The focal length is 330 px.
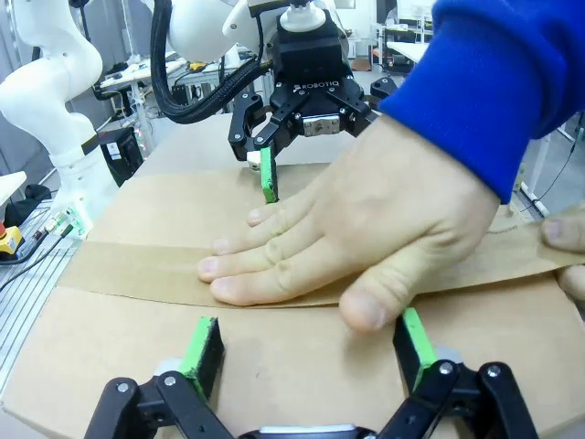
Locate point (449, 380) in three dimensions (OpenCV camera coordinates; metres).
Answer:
(0.049, 0.047, 0.088)

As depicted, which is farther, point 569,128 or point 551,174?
point 569,128

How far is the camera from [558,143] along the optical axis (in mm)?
2303

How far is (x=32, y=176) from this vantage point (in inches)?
108.39

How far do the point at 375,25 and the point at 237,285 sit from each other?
553.1 cm

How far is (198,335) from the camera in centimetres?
12.1

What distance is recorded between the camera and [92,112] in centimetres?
346.9

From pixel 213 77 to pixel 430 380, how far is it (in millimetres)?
1953

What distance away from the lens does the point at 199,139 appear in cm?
63.0

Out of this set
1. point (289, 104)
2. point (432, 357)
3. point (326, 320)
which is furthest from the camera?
point (289, 104)

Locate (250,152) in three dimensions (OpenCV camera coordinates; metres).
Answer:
(-0.034, -0.060, 0.257)

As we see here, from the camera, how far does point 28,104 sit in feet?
1.307

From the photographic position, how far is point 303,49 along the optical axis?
0.246 meters

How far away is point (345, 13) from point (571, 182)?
4.503 m

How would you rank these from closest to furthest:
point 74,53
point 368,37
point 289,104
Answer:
point 289,104, point 74,53, point 368,37

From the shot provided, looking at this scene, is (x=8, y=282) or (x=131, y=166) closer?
(x=8, y=282)

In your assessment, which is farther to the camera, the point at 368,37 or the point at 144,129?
the point at 368,37

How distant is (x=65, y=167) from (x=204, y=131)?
0.987 ft

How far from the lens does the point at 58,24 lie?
0.406 metres

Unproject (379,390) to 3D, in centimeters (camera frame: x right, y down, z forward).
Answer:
(4.0, 7.5, 13.7)

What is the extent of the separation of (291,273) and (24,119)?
56.0 centimetres

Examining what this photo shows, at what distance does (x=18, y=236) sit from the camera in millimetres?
615
